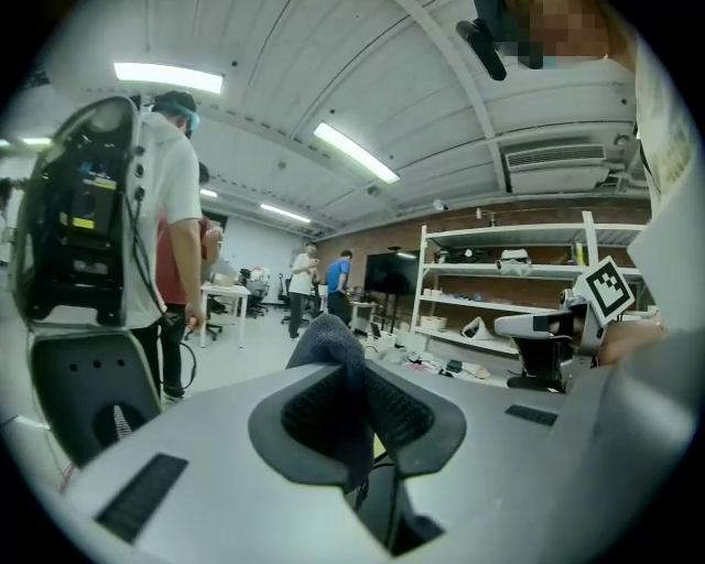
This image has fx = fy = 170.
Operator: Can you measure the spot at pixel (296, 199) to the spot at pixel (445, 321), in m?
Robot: About 4.2 m apart.
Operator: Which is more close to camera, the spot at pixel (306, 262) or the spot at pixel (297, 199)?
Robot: The nearer one is the spot at pixel (306, 262).
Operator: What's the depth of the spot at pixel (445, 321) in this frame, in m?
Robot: Approximately 2.2 m.
